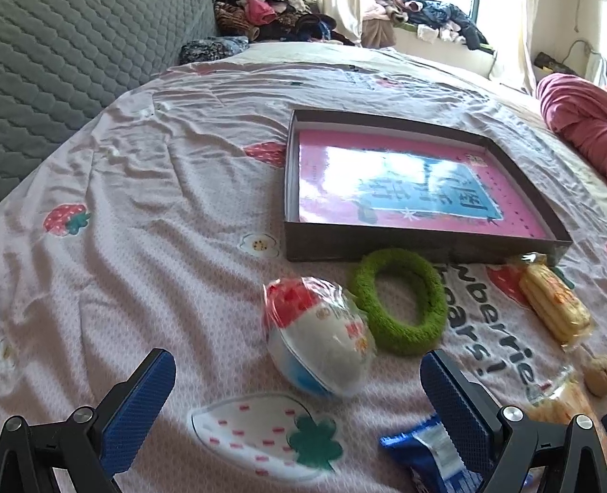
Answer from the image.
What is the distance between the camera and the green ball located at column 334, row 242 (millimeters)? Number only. Green ball not visible
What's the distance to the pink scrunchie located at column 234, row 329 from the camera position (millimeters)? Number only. Not visible
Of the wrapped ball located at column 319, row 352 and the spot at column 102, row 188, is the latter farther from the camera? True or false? True
